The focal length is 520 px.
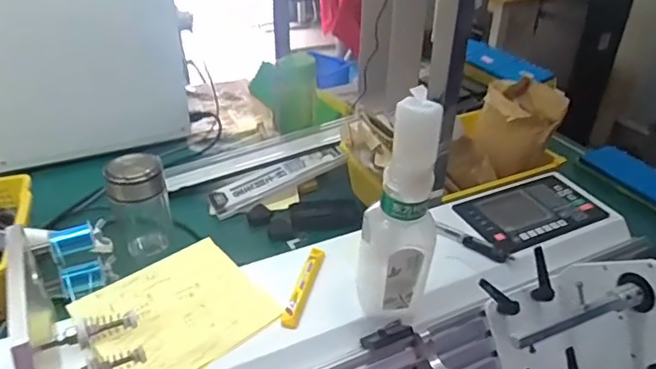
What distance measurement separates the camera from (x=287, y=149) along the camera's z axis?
932 mm

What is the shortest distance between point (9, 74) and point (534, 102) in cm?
82.9

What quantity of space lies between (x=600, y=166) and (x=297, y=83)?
575mm

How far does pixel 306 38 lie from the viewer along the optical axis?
2.820 meters

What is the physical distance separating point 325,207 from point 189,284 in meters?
0.350

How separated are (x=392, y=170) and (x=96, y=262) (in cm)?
25.2

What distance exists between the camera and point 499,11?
2.210m

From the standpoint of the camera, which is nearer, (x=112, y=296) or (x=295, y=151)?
(x=112, y=296)

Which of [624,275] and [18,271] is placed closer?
[18,271]

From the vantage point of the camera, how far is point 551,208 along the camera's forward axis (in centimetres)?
64.0

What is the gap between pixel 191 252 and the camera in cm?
53.6

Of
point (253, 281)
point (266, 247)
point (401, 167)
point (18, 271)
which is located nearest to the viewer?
point (18, 271)

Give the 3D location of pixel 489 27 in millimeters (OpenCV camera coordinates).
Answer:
(699, -682, 2273)

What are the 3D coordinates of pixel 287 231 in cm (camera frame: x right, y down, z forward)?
(-6.1, 7.2, 80.2)

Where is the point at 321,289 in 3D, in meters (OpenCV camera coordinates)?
(-0.007, 0.102, 0.511)

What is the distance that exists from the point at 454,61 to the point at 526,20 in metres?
1.835

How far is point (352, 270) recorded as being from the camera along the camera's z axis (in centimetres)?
53.1

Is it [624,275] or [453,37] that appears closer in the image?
[624,275]

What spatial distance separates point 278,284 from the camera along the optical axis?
51.6 centimetres

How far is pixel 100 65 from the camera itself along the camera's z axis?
0.895 metres

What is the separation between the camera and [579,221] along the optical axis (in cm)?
62.4

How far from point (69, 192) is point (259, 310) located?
0.641 meters

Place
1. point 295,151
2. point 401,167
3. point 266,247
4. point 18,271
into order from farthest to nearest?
point 295,151 > point 266,247 > point 401,167 > point 18,271
